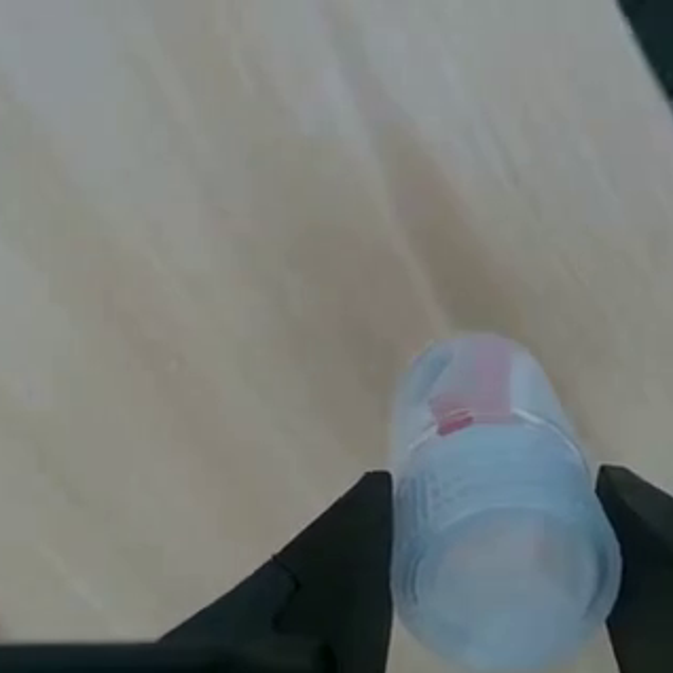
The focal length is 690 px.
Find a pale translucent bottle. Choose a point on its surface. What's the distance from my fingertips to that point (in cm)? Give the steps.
Where the fingertips would meet: pixel (480, 500), depth ≈ 10.9 cm
Pale translucent bottle: pixel (494, 519), depth ≈ 8.4 cm
Forward = object depth − fingertip depth = 8.4 − 10.9 = -2.5 cm
Right of the fingertips ≈ -0.1 cm
Down from the fingertips ≈ -0.2 cm
Total distance = √(forward² + right² + down²) = √((-2.5)² + (-0.1)² + (-0.2)²) = 2.5 cm
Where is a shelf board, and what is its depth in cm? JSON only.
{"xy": [49, 255], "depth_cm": 28.8}
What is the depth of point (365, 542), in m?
0.082
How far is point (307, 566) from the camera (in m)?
0.073
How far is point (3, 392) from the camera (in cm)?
30.1
